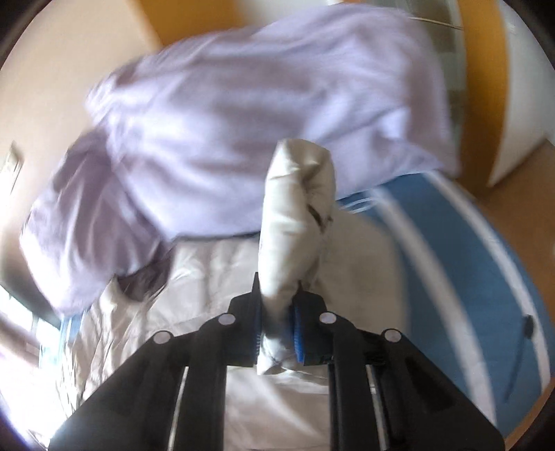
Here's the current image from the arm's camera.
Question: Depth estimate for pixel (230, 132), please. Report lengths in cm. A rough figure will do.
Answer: 24

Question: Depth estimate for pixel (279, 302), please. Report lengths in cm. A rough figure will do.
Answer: 9

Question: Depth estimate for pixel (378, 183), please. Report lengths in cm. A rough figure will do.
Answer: 32

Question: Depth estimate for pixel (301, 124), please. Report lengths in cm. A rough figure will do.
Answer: 26

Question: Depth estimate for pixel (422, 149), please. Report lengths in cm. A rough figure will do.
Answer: 30

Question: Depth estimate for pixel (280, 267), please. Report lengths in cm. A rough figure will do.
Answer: 9

